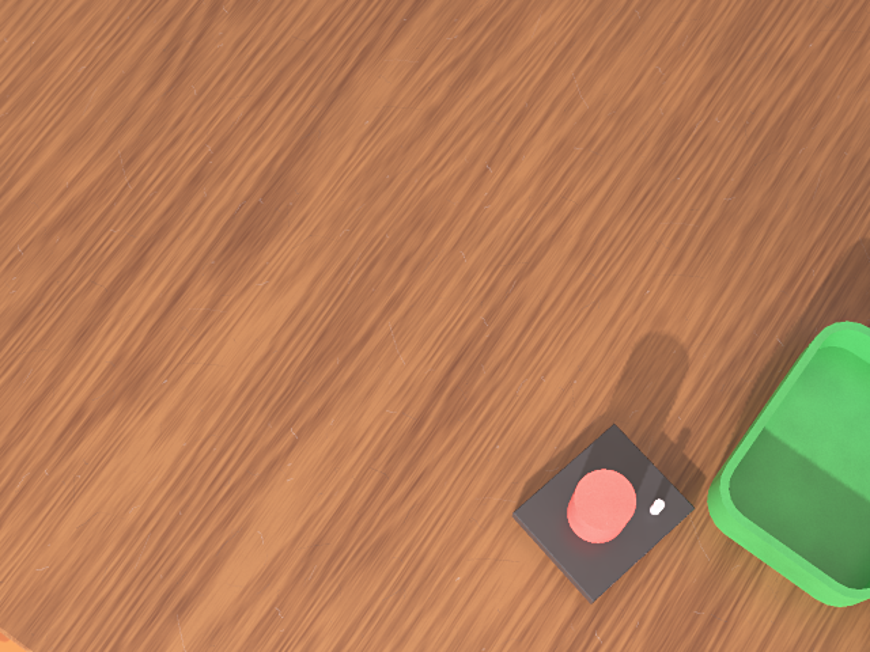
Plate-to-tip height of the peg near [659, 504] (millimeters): 12
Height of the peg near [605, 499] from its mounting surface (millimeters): 33
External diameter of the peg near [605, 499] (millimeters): 28
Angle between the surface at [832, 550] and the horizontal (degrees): 0
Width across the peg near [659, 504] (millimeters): 5
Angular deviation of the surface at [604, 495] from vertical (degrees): 90
